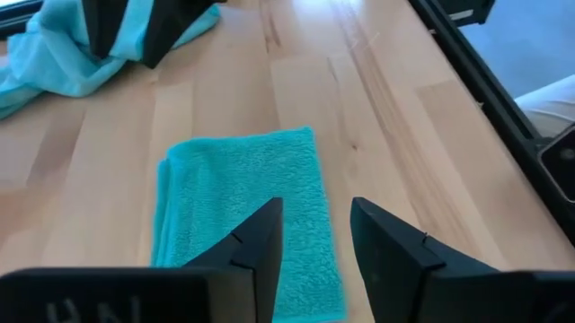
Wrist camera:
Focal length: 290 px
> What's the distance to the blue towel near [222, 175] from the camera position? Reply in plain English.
Depth: 0.264 meters.
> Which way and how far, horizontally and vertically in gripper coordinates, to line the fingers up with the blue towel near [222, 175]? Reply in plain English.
You'd move 0.072 meters to the left and 0.044 meters down.
